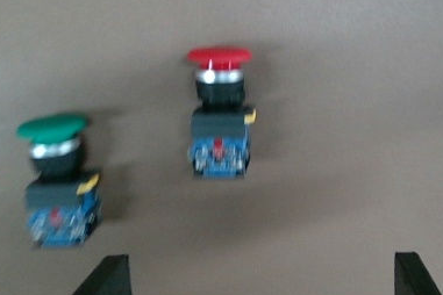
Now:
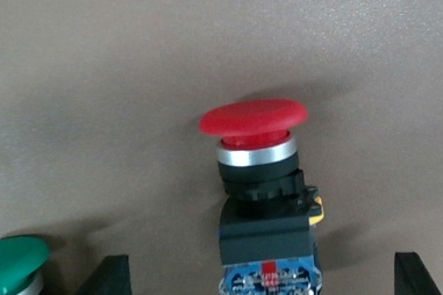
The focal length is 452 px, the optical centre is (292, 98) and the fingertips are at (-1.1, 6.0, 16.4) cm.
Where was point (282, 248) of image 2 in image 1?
[227, 133]
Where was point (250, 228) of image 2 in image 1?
[209, 119]
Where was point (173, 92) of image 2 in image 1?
[172, 35]
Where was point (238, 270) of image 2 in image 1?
[200, 143]
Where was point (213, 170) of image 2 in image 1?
[191, 86]
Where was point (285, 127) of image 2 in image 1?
[237, 62]
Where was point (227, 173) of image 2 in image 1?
[199, 87]
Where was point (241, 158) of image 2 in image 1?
[208, 77]
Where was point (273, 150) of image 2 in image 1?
[228, 75]
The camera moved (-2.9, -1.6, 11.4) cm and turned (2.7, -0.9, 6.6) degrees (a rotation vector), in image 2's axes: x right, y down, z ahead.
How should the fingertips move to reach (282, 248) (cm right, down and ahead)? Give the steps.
Same point in image 1: (227, 133)
Lens distortion: small
Corrected for the turn = (227, 133) rotated by (-2.7, 0.9, -6.6) degrees = (240, 161)
Shift in y = 161 - 248 = -87 px
Pixels from centre = 161 - 98 = 63 px
Depth = (focal length * move down - pixels from centre * move ahead) / shift = (452 * (-1.6) - 63 * 11.4) / (-87) = (-723.2 - 718.2) / (-87) = -1441.4 / (-87) = 16.6 cm
Right of the camera = (x - centre x) * depth / focal length = (282 - 292) * 16.6 / 452 = -0.4 cm
Down from the camera = (y - centre y) * depth / focal length = (248 - 98) * 16.6 / 452 = 5.5 cm
Offset = (right, down, depth) - fingertips = (-0.4, 5.5, 16.6) - (-1.1, 6.0, 16.4) = (0.7, -0.5, 0.2) cm
If I closed now, would that point be between the fingertips? yes
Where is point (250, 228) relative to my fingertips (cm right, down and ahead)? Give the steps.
Same point in image 1: (209, 119)
Lens distortion: small
Corrected for the turn = (209, 119) rotated by (-2.7, 0.9, -6.6) degrees = (220, 149)
Shift in y = 149 - 228 = -79 px
Pixels from centre = 149 - 98 = 51 px
Depth = (focal length * move down - pixels from centre * move ahead) / shift = (452 * (-1.6) - 51 * 11.4) / (-79) = (-723.2 - 581.4) / (-79) = -1304.6 / (-79) = 16.5 cm
Right of the camera = (x - centre x) * depth / focal length = (250 - 292) * 16.5 / 452 = -1.5 cm
Down from the camera = (y - centre y) * depth / focal length = (228 - 98) * 16.5 / 452 = 4.7 cm
Offset = (right, down, depth) - fingertips = (-1.5, 4.7, 16.5) - (-1.1, 6.0, 16.4) = (-0.4, -1.3, 0.1) cm
If I closed now, would that point be between the fingertips? maybe
